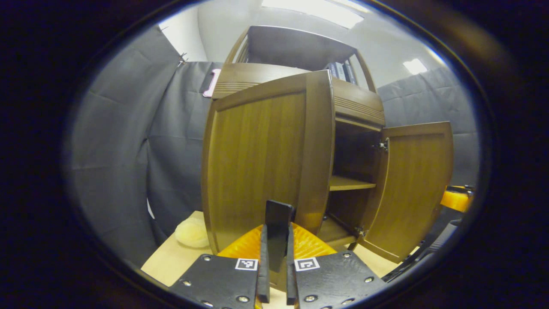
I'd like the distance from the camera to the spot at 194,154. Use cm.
The z-distance from the camera to the spot at 194,154 is 59.0 cm.
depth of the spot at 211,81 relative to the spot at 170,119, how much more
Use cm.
Subtracting the depth of the spot at 170,119 from that of the spot at 211,81 gives 9.1 cm.
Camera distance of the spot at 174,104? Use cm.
The spot at 174,104 is at a depth of 55.6 cm.
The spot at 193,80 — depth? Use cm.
From the viewpoint of this photo, the spot at 193,80 is 59.7 cm away.
